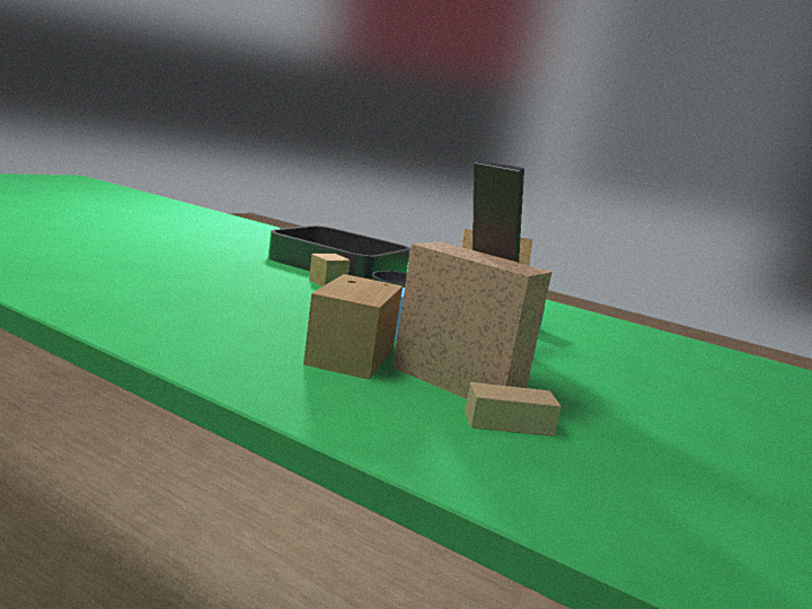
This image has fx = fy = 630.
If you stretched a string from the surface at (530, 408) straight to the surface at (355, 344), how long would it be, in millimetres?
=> 172
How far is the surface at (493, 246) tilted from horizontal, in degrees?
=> 72
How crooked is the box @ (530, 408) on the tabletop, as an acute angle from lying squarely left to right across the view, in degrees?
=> 5
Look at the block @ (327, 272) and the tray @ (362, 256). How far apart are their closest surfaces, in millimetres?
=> 9
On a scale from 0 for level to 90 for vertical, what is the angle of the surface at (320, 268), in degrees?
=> 89
